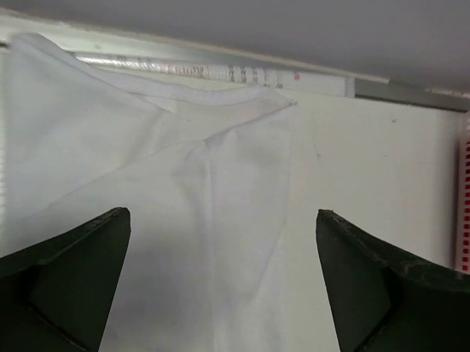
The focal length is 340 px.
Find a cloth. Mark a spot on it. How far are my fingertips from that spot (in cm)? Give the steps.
Where the fingertips would meet: at (221, 216), depth ≈ 14.9 cm
Cloth: at (194, 162), depth ≈ 27.5 cm
Forward = object depth − fingertip depth = 27.5 − 14.9 = 12.6 cm
Right of the fingertips ≈ -2.6 cm
Down from the fingertips ≈ -3.0 cm
Distance = √(forward² + right² + down²) = √(12.6² + (-2.6)² + (-3.0)²) = 13.2 cm
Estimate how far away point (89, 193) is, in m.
0.236
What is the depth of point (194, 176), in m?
0.274
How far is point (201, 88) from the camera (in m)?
0.284
